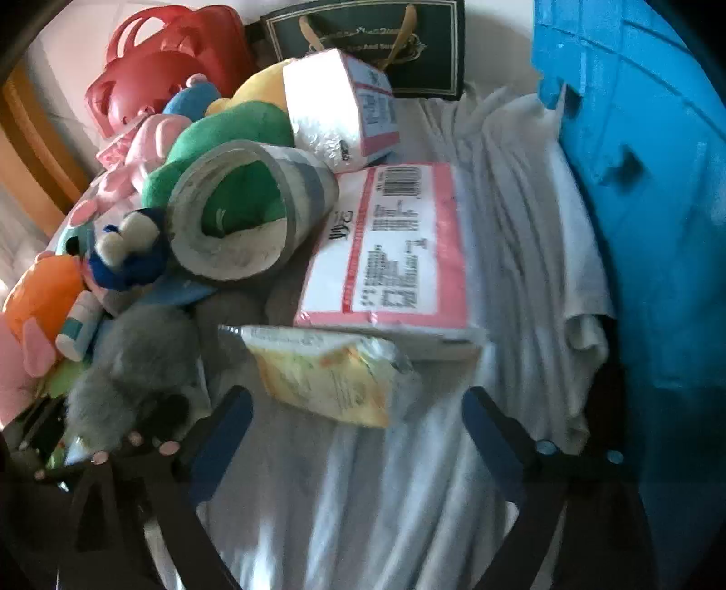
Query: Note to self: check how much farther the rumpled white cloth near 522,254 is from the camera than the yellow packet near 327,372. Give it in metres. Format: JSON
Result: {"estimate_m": 0.036}
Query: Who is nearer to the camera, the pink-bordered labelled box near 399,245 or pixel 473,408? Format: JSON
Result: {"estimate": "pixel 473,408"}
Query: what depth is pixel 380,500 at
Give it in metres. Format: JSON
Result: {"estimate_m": 0.116}
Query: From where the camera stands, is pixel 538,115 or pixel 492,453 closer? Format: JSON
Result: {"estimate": "pixel 492,453"}
